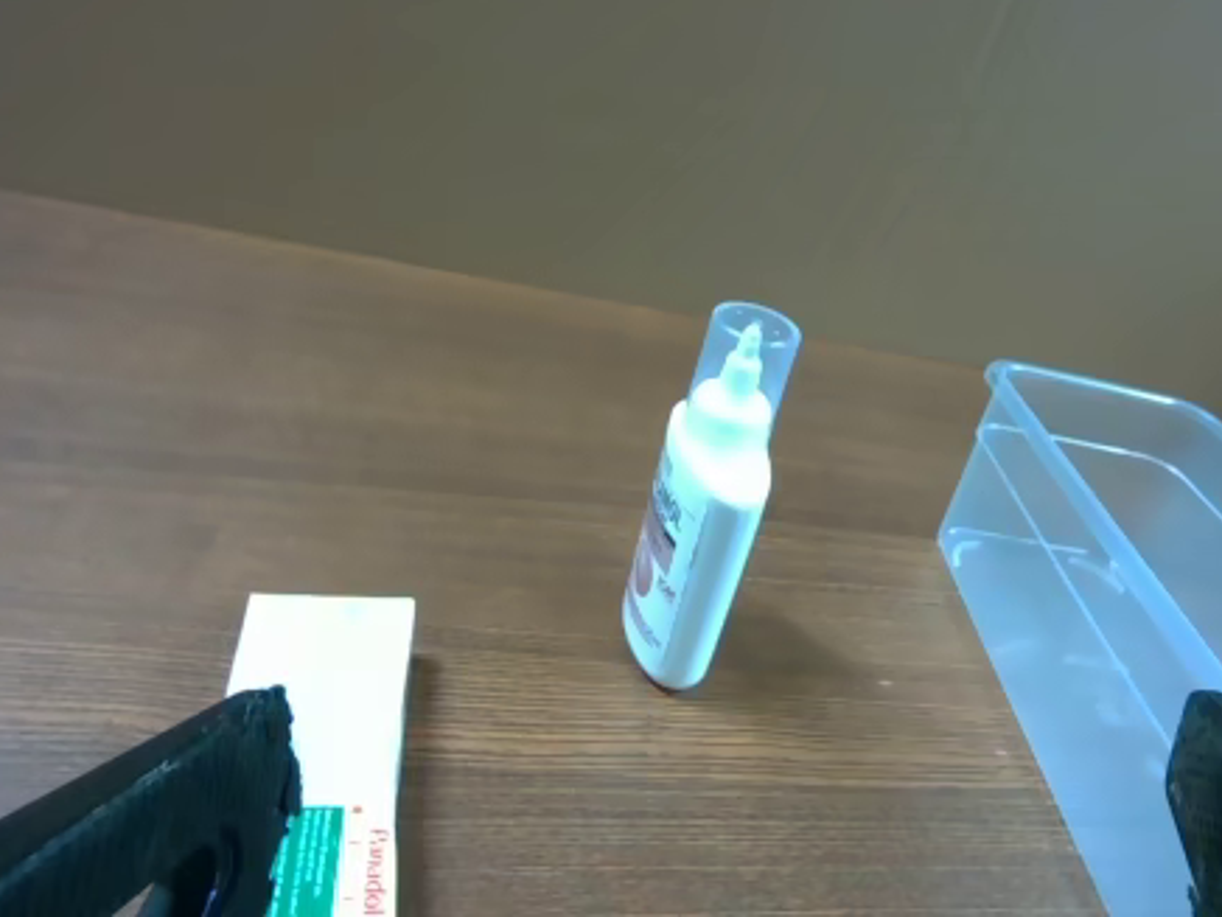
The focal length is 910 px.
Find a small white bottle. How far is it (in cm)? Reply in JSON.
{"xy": [702, 508], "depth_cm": 28.9}
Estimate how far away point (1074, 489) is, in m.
0.347
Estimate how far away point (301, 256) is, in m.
0.542
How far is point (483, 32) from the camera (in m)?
0.509
